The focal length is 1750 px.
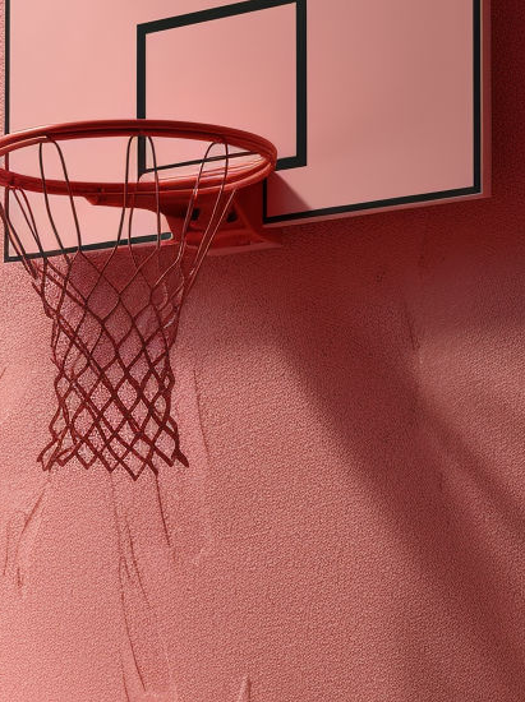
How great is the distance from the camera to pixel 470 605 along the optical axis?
310 centimetres

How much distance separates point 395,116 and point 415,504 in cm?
70

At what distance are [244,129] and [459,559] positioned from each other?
90 cm

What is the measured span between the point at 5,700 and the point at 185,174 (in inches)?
45.3

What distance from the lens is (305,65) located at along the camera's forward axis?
3.27 metres

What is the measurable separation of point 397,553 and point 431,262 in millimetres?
536

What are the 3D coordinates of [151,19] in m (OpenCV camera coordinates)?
(-0.22, -0.65, 3.45)

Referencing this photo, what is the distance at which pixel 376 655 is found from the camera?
3170mm

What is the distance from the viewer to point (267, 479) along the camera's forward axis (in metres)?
3.34

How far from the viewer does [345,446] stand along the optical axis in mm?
3258

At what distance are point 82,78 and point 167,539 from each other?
94cm

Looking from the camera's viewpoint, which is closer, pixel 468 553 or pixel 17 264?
pixel 468 553

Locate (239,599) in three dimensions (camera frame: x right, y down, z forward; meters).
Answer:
(-0.04, 0.48, 3.34)

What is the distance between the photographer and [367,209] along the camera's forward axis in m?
3.17

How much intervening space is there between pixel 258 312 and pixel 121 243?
297 millimetres

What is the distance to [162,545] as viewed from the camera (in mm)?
3444

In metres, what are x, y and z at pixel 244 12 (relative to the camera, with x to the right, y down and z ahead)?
(-0.03, -0.64, 3.35)

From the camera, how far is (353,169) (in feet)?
10.5

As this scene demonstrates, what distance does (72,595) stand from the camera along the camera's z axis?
353cm
